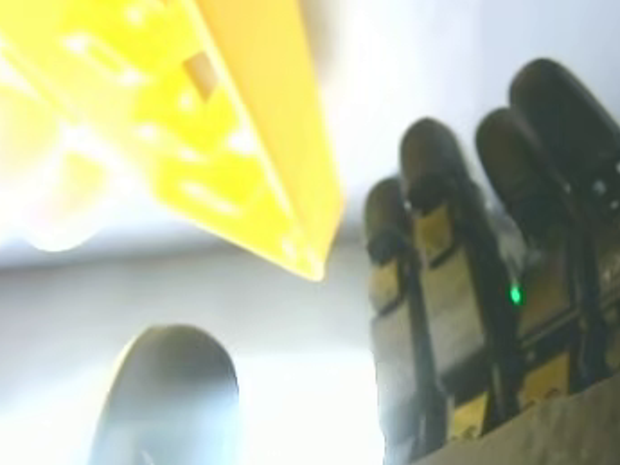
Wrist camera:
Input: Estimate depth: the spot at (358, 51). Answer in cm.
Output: 24.7 cm
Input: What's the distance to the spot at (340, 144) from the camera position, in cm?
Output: 31.5 cm
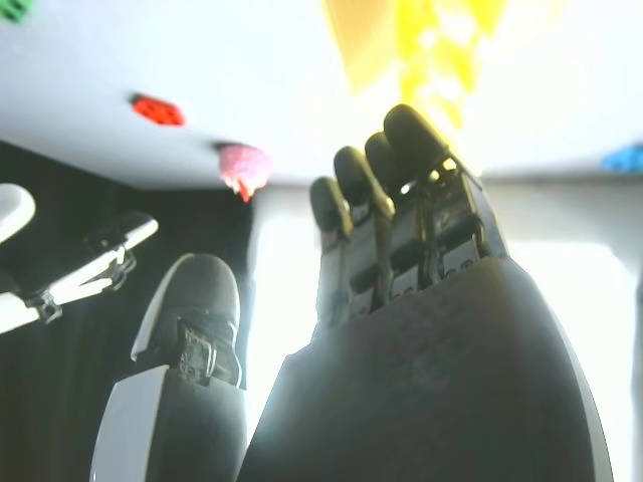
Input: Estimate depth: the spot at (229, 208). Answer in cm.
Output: 60.4 cm
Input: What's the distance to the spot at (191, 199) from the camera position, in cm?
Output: 61.6 cm
